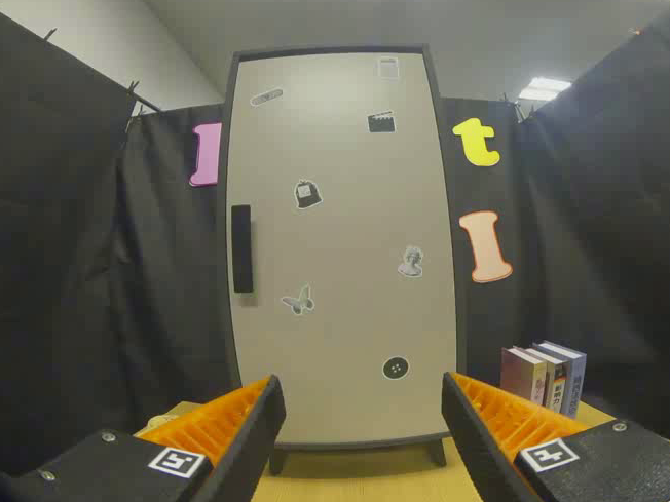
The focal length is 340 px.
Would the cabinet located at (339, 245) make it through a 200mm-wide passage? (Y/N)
N
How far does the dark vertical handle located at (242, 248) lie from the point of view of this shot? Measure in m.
Maybe 0.487m.
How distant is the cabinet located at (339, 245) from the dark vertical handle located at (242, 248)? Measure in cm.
Around 15.0cm, point to point.
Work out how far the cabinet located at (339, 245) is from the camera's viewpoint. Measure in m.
0.512m or so.
